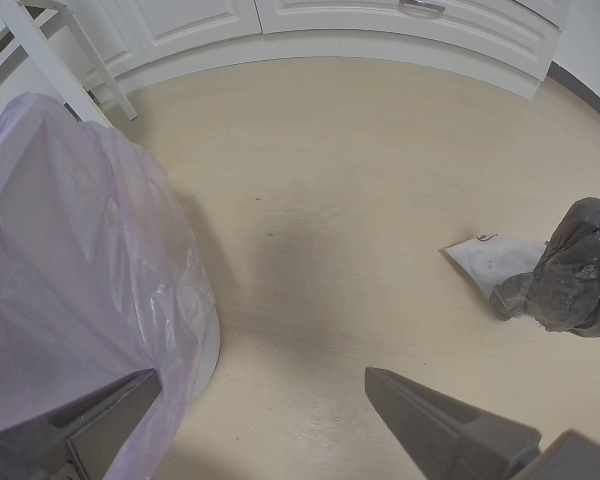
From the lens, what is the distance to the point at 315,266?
260 millimetres

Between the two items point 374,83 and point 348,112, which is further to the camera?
point 374,83

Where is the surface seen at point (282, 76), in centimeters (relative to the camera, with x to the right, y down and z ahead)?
(-2.9, -41.1, 49.9)

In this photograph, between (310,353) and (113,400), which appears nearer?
(113,400)

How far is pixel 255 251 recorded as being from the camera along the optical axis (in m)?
0.274

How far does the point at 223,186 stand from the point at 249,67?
48.0 cm

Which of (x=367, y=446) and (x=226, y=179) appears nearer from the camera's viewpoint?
(x=367, y=446)

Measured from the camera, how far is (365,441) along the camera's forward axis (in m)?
0.168

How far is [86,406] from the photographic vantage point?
0.035m

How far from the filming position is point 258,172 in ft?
1.109

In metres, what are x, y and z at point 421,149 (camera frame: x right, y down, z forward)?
(0.202, -0.149, 0.344)

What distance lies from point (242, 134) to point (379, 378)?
1.391 feet

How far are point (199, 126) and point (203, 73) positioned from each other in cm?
34.0

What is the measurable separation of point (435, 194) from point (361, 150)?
129 millimetres

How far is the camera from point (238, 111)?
0.435 m

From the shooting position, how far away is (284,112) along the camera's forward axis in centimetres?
41.4

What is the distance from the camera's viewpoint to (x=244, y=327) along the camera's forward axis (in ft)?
0.755

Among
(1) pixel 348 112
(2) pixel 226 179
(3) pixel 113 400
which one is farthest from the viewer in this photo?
(1) pixel 348 112

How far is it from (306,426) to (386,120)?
469mm

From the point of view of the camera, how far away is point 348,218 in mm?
288

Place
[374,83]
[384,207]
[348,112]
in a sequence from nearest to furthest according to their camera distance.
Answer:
[384,207] < [348,112] < [374,83]

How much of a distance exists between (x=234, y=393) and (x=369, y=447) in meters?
0.151

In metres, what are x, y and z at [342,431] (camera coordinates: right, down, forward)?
(0.050, 0.184, 0.174)
